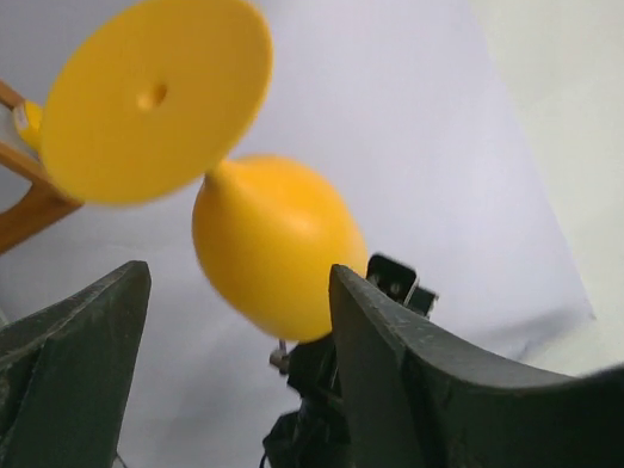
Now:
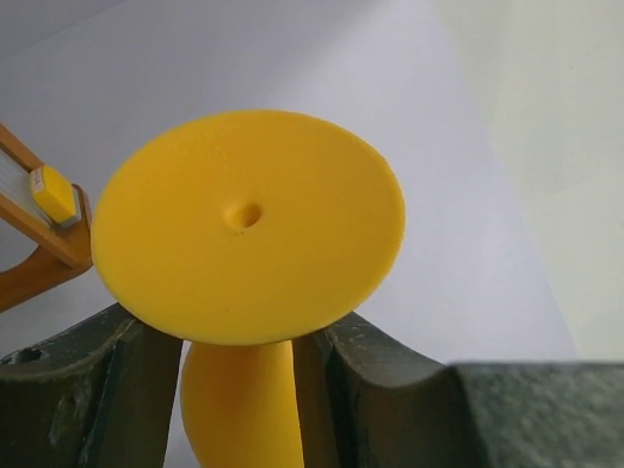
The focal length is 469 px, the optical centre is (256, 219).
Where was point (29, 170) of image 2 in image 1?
[11, 107]
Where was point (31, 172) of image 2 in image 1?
[13, 109]
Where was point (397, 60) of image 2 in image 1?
out of view
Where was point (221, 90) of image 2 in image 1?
hidden
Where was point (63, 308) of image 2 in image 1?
[66, 245]
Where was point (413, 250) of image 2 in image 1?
[407, 163]
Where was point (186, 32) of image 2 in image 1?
out of view
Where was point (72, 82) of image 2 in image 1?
[44, 12]
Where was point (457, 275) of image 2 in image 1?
[451, 186]
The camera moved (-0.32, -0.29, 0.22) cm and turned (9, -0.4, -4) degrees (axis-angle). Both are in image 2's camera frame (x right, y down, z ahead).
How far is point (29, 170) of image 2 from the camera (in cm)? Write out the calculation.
In image 1: (11, 107)
Lens distortion: small
Corrected for the turn = (11, 107) rotated by (-9, 0.4, 4) degrees = (27, 167)
Disparity in y = 167 − 170 = -3 px, too small to triangulate
Depth ≈ 43.6 cm
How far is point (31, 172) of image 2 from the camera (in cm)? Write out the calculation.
In image 1: (13, 109)
Lens distortion: small
Corrected for the turn = (13, 109) rotated by (-9, 0.4, 4) degrees = (29, 169)
Disparity in y = 169 − 172 = -3 px, too small to triangulate
Depth ≈ 42.8 cm
